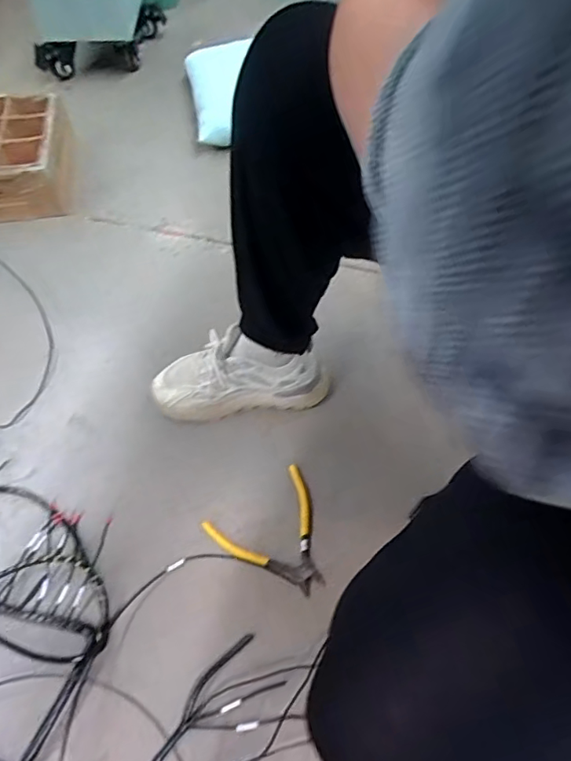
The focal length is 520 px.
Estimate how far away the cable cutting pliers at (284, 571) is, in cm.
65.0
